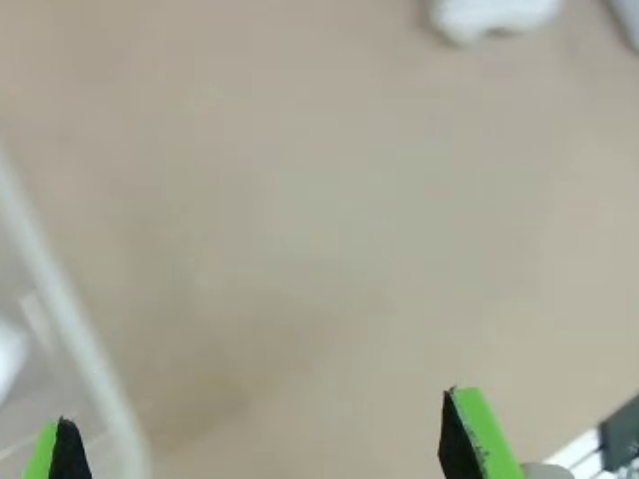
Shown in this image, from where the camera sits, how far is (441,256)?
44.4 centimetres

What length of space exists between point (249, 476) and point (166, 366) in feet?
0.316

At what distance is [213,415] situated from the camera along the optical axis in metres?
0.420

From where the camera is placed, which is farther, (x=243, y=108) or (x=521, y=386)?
(x=521, y=386)

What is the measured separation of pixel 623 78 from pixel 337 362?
0.311 m

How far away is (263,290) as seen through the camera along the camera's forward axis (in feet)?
1.388

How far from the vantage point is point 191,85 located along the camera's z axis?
41.0 cm

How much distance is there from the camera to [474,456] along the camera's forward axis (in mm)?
117

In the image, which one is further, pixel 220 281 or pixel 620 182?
pixel 620 182

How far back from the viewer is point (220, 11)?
0.412m

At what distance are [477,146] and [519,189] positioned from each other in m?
0.044

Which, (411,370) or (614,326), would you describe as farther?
(614,326)

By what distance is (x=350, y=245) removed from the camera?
0.432 m

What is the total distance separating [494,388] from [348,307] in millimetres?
127

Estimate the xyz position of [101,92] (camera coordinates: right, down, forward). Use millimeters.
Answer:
(-140, -96, 400)

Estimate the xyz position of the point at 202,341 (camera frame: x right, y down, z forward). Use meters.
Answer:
(-0.075, 0.067, 0.417)

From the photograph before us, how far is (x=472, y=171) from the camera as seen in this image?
1.462ft

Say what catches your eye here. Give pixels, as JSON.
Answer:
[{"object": "clear plastic bin", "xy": [35, 285]}]
